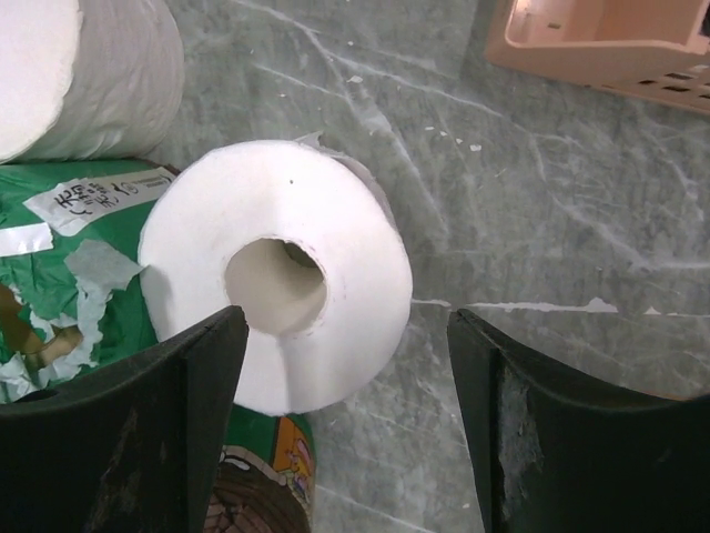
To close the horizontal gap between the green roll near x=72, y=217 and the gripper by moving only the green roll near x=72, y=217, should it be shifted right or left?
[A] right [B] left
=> [A]
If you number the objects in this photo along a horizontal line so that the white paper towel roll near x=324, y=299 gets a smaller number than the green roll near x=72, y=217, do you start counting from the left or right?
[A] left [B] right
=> [B]
